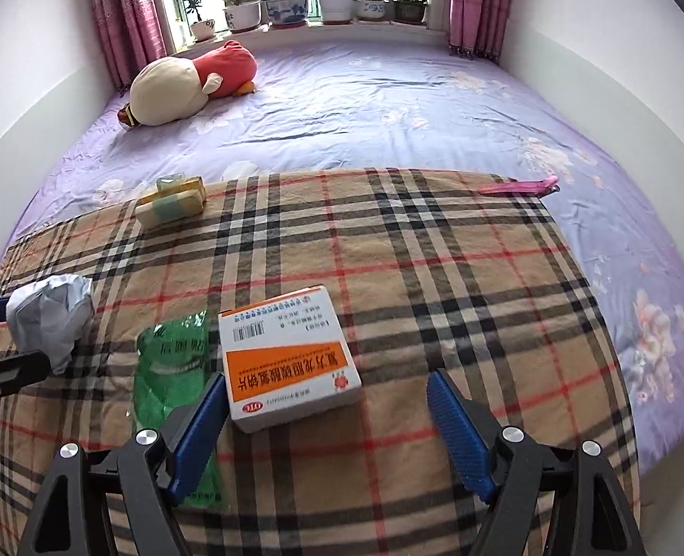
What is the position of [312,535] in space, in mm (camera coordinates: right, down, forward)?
(-10, 97, 82)

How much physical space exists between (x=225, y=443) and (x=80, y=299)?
112 mm

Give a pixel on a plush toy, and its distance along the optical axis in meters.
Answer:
(189, 83), 0.763 meters

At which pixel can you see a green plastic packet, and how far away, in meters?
[172, 359], 0.116 meters

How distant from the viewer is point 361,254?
0.162 meters

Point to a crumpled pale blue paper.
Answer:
(50, 316)

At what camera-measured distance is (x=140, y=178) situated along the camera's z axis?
63.8 centimetres

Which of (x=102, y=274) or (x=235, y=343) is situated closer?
(x=235, y=343)

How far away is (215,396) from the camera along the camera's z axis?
0.310 feet

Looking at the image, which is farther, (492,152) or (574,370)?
(492,152)

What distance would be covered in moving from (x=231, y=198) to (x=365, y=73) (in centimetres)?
112.8

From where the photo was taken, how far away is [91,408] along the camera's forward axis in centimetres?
10.7

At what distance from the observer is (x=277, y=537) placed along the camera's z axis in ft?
0.267

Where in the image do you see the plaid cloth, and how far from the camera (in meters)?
(430, 266), 0.157 meters

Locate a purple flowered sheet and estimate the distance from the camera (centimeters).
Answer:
(381, 100), 84.9 centimeters

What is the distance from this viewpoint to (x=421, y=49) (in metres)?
1.221

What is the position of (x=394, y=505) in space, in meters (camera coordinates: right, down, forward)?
(0.021, 0.086, 0.089)

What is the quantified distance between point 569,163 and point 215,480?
1.050 meters

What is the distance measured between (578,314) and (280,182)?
21.4 centimetres

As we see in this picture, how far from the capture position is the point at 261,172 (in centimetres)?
60.9

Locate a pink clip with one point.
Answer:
(518, 185)

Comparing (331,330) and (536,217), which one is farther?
(536,217)

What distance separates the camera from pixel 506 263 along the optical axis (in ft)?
0.518
